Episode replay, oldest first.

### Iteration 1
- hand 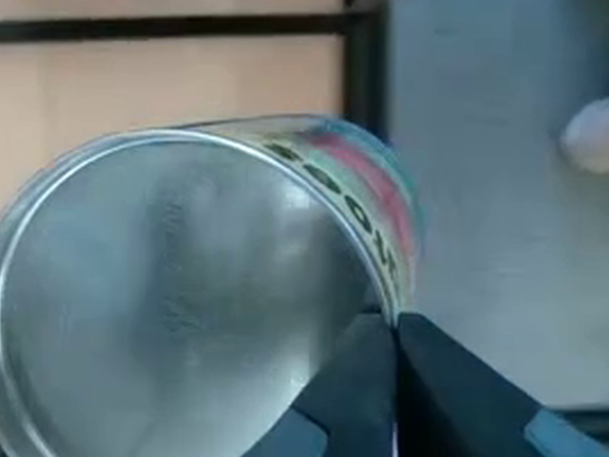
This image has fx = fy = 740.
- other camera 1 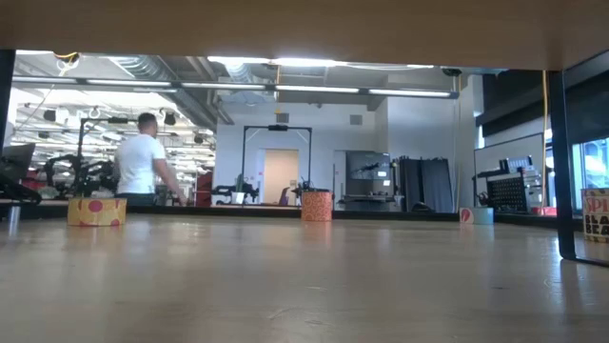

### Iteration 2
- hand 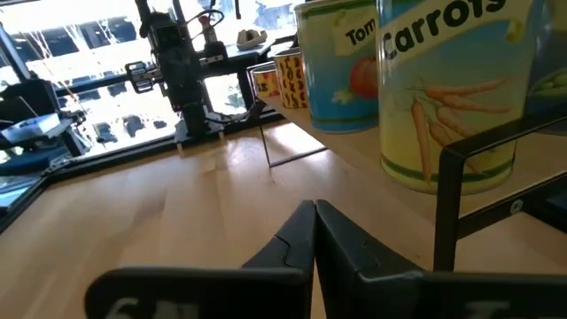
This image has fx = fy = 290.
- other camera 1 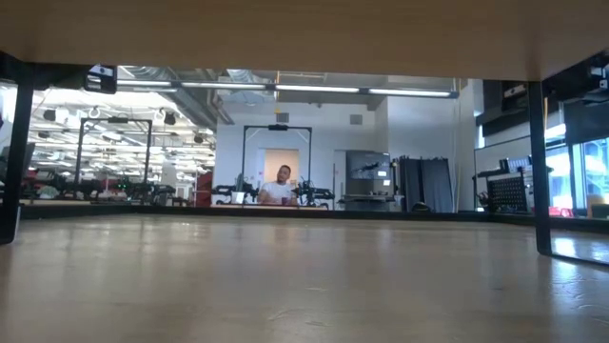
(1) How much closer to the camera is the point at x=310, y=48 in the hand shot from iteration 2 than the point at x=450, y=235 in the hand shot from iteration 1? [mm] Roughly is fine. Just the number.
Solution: 1020
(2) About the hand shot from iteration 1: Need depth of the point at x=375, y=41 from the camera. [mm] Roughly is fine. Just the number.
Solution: 369
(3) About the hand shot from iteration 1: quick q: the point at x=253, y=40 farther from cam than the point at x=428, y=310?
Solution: No.
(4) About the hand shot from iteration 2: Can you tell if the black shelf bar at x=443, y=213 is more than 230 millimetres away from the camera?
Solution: No.
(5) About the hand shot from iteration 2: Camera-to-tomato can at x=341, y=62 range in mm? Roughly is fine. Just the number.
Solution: 208
